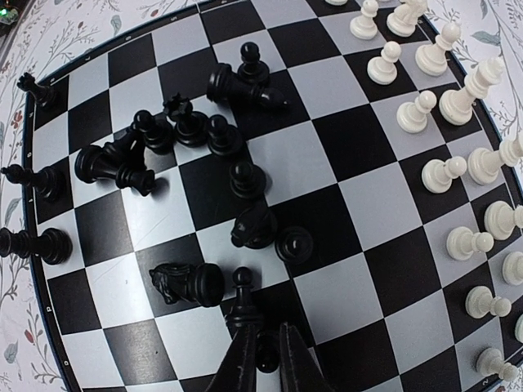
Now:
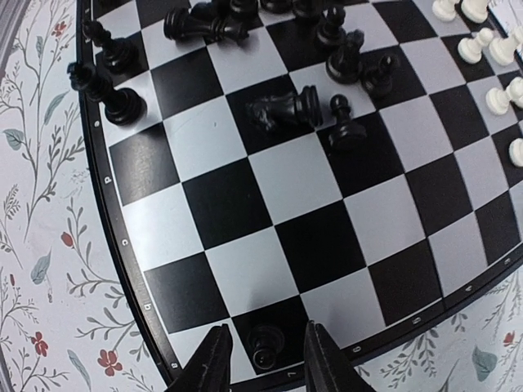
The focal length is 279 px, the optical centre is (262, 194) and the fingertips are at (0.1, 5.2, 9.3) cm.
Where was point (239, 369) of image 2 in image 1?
out of view
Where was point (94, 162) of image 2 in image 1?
[37, 289]
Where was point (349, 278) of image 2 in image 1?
out of view
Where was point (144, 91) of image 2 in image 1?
[69, 230]
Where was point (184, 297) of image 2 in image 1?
out of view
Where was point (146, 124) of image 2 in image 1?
[73, 267]
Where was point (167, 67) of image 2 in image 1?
[88, 208]
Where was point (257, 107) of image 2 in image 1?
[157, 277]
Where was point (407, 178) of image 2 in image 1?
[317, 350]
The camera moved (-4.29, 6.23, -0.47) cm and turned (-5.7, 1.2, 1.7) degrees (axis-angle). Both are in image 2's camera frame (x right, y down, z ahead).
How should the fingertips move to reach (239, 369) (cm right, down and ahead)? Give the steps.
In image 1: out of view, so can't triangulate
Depth ≈ 11.0 cm
Right of the camera ≈ -1.1 cm
Down from the camera ≈ 8.0 cm
From the fingertips = (right, down, depth) − fingertips = (-1.1, 8.0, 11.0) − (0.1, 5.2, 9.3) = (-1.2, 2.8, 1.7) cm
Between the fingers? no
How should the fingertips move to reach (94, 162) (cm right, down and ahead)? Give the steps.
In image 1: (37, 289)
Lens distortion: too large to triangulate
Depth ≈ 12.1 cm
Right of the camera ≈ -8.4 cm
Down from the camera ≈ -1.6 cm
From the fingertips = (right, down, depth) − fingertips = (-8.4, -1.6, 12.1) − (0.1, 5.2, 9.3) = (-8.5, -6.8, 2.8) cm
Between the fingers? no
